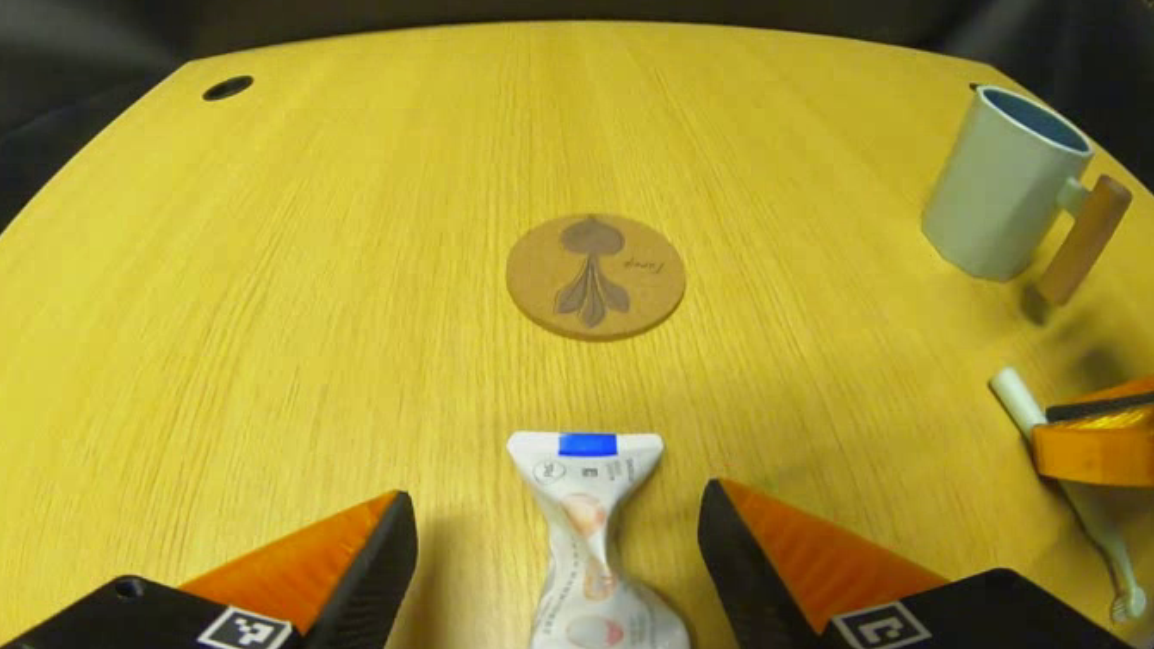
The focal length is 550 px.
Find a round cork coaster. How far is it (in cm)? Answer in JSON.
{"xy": [593, 265], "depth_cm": 25.8}
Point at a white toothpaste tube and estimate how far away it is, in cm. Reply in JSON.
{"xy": [607, 644], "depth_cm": 11.6}
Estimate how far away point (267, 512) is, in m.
0.162
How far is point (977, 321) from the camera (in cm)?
22.6
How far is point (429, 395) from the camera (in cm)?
20.6
